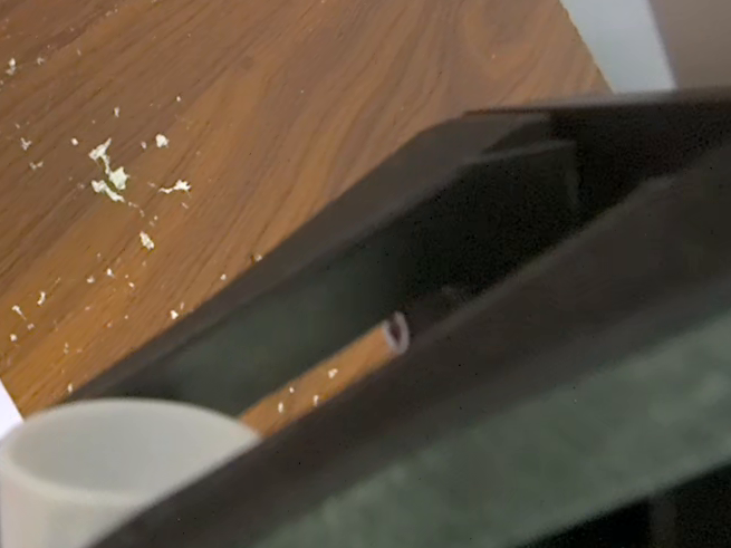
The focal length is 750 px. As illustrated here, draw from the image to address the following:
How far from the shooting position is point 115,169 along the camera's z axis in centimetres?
21.6

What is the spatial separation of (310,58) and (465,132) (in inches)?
8.54

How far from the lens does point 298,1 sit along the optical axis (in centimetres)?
31.4

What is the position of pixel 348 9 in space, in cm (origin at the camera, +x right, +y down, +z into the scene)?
(-0.9, -10.8, 34.2)

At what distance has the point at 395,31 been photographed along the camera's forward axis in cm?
37.0

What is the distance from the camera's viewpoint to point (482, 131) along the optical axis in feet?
0.34

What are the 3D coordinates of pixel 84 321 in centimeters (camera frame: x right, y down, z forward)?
(-7.6, 1.3, 19.6)

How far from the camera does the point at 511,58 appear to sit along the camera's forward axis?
46.0cm

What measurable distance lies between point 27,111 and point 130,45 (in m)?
0.05

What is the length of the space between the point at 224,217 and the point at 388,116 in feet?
0.39

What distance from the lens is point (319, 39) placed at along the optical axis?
0.32 meters

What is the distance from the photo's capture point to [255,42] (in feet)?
0.93

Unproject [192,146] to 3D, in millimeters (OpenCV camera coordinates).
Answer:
(-57, -39, 245)

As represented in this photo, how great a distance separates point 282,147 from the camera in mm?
283

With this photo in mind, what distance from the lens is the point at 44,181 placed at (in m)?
0.19
